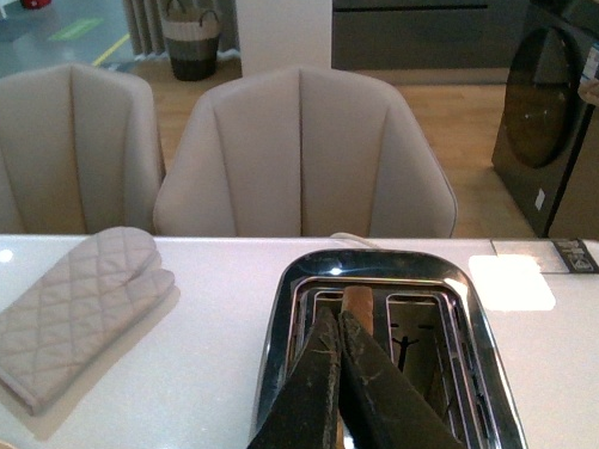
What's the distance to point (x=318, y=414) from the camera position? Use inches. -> 2.7
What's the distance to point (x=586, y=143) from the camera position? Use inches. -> 62.1
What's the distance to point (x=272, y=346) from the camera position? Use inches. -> 12.5
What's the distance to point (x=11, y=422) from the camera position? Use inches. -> 18.9
